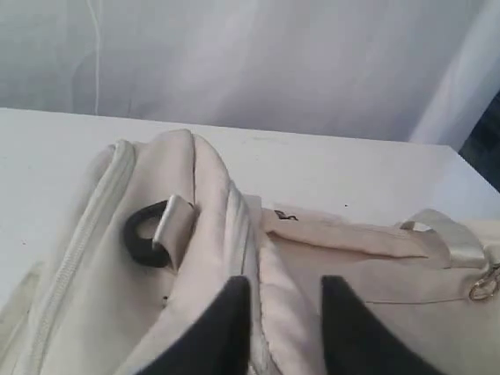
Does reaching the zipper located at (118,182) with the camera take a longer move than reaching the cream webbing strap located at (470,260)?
No.
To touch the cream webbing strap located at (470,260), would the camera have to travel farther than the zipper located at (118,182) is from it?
Yes.
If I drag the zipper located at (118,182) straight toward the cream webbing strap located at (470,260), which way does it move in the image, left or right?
Right.
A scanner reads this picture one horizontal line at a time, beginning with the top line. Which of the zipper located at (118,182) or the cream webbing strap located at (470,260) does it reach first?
The zipper.
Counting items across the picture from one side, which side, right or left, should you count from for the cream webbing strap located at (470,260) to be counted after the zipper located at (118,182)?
Left.
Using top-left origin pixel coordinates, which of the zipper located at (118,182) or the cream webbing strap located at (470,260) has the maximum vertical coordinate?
The cream webbing strap.
